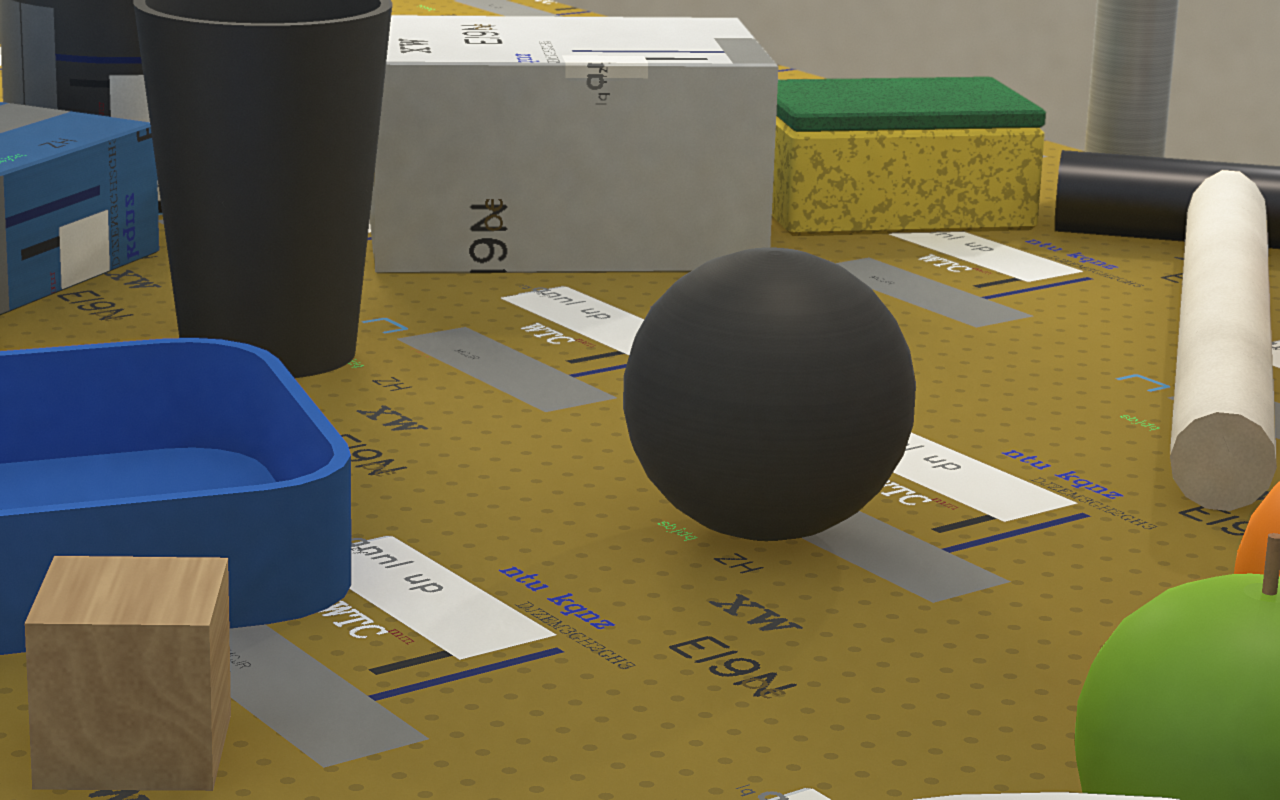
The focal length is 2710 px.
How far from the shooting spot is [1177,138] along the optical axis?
368.6 cm

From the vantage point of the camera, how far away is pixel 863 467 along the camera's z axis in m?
0.60

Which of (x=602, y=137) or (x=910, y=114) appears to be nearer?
(x=602, y=137)

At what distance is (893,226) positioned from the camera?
0.89 m

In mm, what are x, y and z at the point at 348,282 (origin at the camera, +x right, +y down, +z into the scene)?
(-78, -32, 729)

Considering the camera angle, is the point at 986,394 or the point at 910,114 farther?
the point at 910,114

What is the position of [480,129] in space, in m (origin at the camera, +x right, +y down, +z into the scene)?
(-0.048, -0.081, 0.817)

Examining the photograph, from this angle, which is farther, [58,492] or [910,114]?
[910,114]

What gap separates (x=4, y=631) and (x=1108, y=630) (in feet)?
0.76

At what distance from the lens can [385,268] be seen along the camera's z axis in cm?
82.7

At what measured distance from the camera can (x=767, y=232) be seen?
2.748ft

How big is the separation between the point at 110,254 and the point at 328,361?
0.12 meters

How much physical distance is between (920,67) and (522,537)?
3225mm

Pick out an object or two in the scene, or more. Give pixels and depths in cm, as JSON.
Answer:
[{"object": "hammer", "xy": [1213, 301], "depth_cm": 73.5}, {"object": "block", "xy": [129, 673], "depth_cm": 48.7}]

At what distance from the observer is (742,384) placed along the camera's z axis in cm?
58.6

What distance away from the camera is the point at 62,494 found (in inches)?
24.80

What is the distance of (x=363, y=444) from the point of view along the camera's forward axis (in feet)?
2.23

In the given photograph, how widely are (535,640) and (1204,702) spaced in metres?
0.17
